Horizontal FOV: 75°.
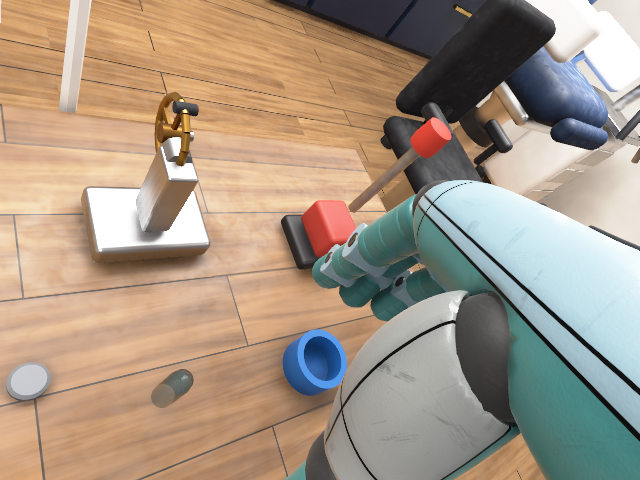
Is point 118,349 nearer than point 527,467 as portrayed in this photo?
Yes

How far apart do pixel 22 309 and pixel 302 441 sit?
0.444 m

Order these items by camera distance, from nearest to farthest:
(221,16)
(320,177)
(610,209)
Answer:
(320,177) → (221,16) → (610,209)

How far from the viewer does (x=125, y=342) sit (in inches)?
23.46

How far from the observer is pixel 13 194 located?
61.1 centimetres

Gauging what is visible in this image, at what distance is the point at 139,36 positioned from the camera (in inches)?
80.29

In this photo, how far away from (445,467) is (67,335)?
0.601 m

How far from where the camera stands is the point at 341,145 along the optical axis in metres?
2.548

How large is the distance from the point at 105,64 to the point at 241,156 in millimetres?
1331

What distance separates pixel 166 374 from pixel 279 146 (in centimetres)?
58.9

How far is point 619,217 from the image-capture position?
3.360 meters

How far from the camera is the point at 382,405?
90 millimetres

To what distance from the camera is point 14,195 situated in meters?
0.611

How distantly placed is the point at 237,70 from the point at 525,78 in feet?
4.954

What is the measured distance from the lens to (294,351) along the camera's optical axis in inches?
27.40

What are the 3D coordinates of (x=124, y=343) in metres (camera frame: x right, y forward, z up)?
(-0.276, 0.594, -0.146)

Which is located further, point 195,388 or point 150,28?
point 150,28

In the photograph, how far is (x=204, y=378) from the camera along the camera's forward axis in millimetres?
632

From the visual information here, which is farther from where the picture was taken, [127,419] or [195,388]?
[195,388]

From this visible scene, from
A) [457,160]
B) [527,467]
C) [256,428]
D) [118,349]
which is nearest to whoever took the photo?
[118,349]

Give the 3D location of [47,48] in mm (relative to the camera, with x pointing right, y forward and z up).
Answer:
(-1105, 1705, 777)

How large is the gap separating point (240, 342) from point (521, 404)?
66.0 cm

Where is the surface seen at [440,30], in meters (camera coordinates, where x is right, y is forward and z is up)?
(1.072, 3.740, 1.864)
